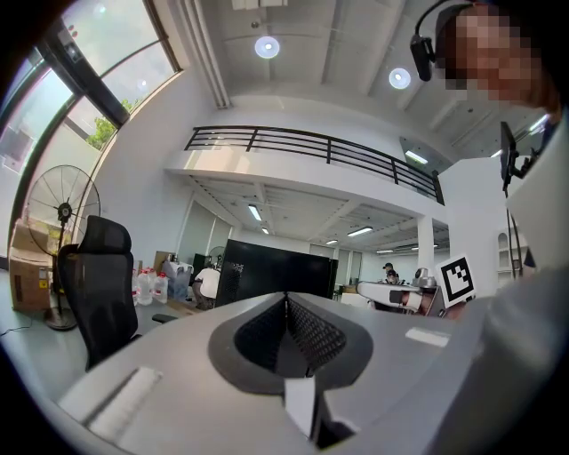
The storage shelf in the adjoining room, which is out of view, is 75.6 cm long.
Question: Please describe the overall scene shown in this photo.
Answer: The photo shows a fisheye view of a bright, high-ceilinged indoor workspace with tall windows on the left and a railed upper level. An office chair, a standing fan and boxes are on the left, and a large dark panel stands near the centre. A person with a blurred face is partly visible at the upper right, and other people can be seen in the background.

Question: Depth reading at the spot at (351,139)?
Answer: around 2.37 m

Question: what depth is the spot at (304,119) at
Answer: around 2.51 m

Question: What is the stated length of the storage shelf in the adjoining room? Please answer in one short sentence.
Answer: The storage shelf is 75.6 cm long.

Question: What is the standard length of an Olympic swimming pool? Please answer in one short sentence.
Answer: An Olympic swimming pool is 50 metres long.

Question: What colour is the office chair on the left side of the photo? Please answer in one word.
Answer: Black

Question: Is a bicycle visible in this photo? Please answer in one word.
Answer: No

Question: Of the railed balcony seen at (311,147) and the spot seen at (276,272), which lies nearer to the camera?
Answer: the spot seen at (276,272)

